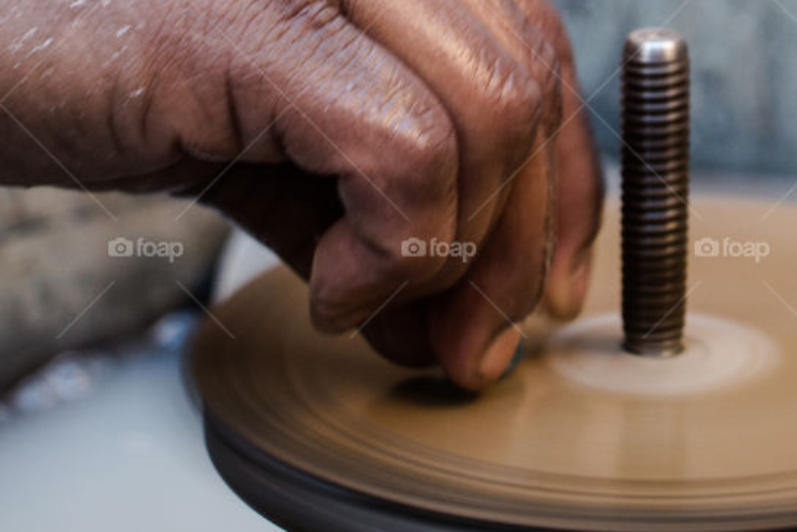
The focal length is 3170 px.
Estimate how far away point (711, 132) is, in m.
0.984
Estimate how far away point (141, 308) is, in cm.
91.4
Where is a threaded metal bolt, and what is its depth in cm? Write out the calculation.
Location: (655, 189)
Opposite edges: (652, 353), (655, 31)
Apparent span = sqrt((655 - 652)^2 + (353 - 31)^2) = 322 px
Real span: about 6.9 cm
Distance from the camera = focal length * real span / apparent span = 3170 * 6.9 / 322 = 67.9 cm
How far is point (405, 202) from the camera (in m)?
0.632
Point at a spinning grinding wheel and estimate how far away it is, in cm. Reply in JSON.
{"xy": [690, 409], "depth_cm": 67.3}
